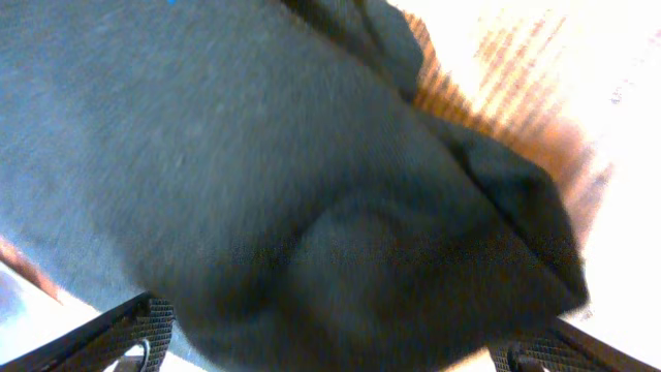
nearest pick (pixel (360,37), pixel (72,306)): Pixel (360,37)
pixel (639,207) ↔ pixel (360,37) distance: 7.8 cm
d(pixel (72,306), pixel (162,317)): 18.3 cm
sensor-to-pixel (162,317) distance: 9.0 cm
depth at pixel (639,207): 7.8 cm
